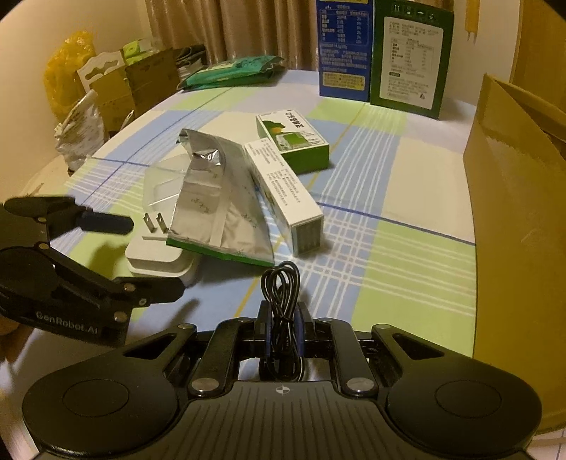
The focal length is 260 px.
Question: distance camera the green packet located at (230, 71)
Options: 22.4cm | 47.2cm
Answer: 47.2cm

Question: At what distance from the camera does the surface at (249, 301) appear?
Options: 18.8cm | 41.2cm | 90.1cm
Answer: 18.8cm

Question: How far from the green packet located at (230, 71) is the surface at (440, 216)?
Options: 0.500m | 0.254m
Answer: 0.500m

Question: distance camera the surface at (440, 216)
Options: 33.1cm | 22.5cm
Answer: 22.5cm

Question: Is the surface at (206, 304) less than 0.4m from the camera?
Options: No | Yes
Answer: Yes

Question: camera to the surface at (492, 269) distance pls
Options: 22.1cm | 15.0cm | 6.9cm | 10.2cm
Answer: 15.0cm

